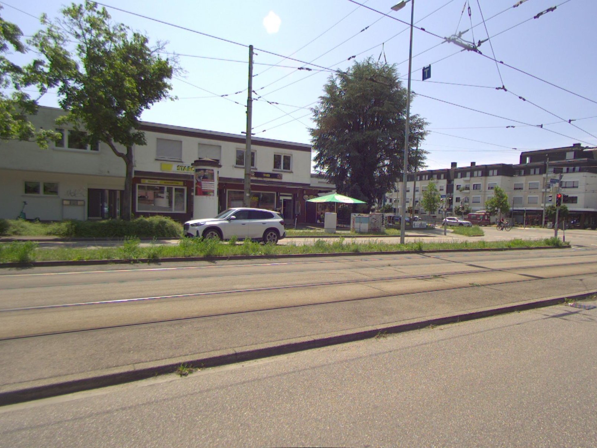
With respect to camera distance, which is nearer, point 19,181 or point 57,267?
point 57,267

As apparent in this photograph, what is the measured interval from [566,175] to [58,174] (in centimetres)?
7918

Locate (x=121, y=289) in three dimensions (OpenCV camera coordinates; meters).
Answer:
(-3.12, 1.12, 6.61)

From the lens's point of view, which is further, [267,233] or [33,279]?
[267,233]

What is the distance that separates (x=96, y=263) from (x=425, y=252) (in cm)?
1102

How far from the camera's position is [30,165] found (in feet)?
74.8

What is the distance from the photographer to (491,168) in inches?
3037

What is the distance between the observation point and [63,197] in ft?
82.9

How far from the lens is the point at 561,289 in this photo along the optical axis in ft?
25.3

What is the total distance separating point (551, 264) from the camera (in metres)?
11.7

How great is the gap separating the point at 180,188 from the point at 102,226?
14.2 m

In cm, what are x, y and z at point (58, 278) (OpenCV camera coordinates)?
(-472, 104, 741)

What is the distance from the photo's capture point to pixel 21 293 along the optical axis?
240 inches

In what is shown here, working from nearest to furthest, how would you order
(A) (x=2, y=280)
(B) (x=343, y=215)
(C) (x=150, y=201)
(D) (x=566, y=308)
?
1. (D) (x=566, y=308)
2. (A) (x=2, y=280)
3. (C) (x=150, y=201)
4. (B) (x=343, y=215)

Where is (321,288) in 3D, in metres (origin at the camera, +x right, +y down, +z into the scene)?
(0.46, 1.22, 7.22)

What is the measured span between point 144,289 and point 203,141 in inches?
894

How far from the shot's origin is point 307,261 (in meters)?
10.8

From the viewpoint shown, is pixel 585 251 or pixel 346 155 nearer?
pixel 585 251

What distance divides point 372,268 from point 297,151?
23.0 m

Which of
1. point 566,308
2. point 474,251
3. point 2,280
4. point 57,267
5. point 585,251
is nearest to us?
point 566,308

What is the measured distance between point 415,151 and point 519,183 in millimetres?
49537

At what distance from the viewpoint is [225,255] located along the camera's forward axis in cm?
1093

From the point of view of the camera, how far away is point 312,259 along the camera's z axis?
37.1 feet
